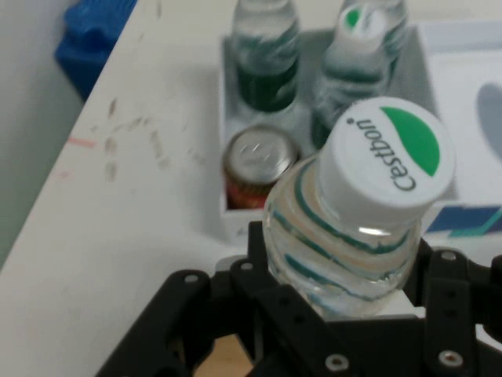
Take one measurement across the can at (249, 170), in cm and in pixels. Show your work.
Physical span ≈ 7.0 cm
Edges: (227, 200), (279, 130)
Apparent span = √((279 − 227)² + (200 − 130)²) = 87 px
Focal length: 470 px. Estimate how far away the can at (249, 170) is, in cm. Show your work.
Distance = focal length × physical span ÷ apparent span = 470 × 7.0 ÷ 87 = 37.8 cm
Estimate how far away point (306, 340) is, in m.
0.099
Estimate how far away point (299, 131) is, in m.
0.495
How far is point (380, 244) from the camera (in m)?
0.145
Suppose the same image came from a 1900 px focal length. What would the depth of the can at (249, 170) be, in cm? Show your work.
Distance = focal length × physical span ÷ apparent span = 1900 × 7.0 ÷ 87 = 152.9 cm
